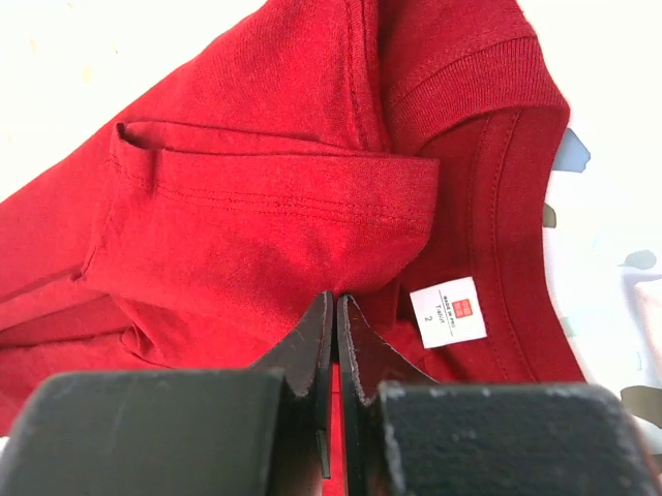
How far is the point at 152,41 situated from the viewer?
20.6cm

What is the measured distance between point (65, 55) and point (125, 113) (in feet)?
0.222

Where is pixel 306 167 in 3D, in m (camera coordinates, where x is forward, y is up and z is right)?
(0.160, 0.034, -0.013)

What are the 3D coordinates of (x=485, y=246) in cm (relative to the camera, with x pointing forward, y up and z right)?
(15.1, 0.3, 5.4)

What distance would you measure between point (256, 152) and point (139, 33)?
0.103 m

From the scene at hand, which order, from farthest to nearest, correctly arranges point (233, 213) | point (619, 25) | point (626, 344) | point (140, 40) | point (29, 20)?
1. point (29, 20)
2. point (140, 40)
3. point (233, 213)
4. point (626, 344)
5. point (619, 25)

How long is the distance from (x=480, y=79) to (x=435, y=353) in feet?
0.347

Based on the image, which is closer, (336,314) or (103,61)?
(336,314)

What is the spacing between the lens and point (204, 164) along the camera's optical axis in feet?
0.622

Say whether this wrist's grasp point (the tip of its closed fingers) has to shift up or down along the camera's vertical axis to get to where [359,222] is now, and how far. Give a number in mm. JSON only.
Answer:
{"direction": "up", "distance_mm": 30}

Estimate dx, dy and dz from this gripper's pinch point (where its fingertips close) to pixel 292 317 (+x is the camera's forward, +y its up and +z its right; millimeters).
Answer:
(22, -9, -18)

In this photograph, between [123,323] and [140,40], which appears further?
[123,323]

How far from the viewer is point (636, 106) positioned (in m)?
0.123

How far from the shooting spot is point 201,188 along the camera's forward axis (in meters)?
0.193

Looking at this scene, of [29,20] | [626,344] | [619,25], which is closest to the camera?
[619,25]

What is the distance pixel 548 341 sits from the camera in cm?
15.2

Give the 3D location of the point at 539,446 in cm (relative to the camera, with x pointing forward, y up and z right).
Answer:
(3.0, -1.4, 1.5)

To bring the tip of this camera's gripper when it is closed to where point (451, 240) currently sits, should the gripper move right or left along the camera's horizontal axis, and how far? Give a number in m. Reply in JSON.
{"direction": "right", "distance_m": 0.044}

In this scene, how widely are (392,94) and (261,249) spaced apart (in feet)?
0.276

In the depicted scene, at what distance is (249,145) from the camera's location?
176mm

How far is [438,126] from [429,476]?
131 mm

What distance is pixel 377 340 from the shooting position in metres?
0.098

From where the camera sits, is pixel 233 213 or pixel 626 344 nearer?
pixel 626 344

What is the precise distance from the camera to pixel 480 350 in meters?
0.162

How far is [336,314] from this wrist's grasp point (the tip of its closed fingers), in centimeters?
2.4

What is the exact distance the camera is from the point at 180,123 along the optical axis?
0.636 ft

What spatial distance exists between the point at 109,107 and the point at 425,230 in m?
0.205
